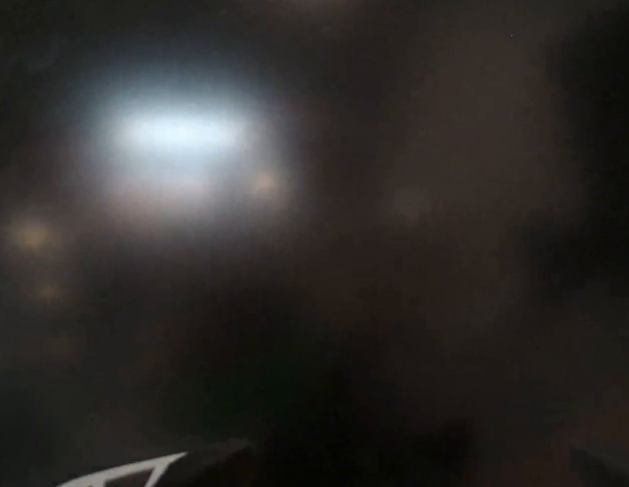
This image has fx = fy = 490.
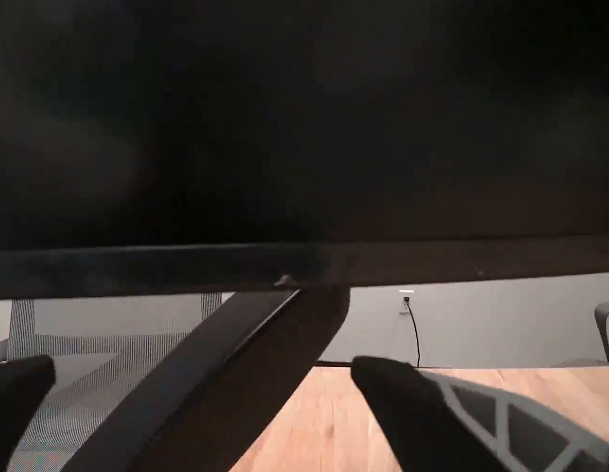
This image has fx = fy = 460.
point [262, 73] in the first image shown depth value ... 19 centimetres
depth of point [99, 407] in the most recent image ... 92 centimetres
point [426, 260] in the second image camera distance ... 12 centimetres
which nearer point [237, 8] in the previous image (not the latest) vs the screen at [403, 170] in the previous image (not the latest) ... The screen at [403, 170] in the previous image (not the latest)
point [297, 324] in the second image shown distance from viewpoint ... 23 centimetres
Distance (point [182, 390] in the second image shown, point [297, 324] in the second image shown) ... 6 centimetres
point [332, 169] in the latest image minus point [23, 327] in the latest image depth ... -77 centimetres
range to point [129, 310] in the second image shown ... 100 centimetres
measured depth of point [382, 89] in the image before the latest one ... 19 centimetres
